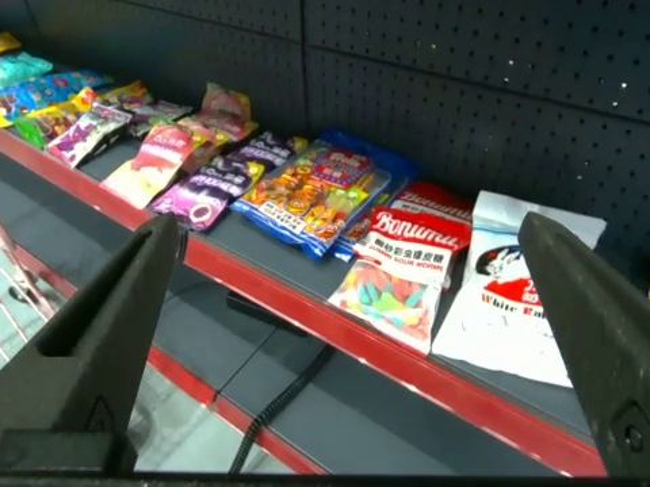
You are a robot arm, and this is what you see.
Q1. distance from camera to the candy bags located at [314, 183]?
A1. 65.6 cm.

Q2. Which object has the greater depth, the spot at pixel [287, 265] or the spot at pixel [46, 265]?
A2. The spot at pixel [46, 265].

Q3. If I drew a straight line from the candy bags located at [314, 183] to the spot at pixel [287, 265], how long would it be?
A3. 14.3 cm.

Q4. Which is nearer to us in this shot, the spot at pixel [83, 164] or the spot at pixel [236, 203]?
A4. The spot at pixel [236, 203].

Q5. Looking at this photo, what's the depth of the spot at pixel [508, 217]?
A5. 56.0 cm.

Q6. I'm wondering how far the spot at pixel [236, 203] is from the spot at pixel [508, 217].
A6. 36.0 cm.

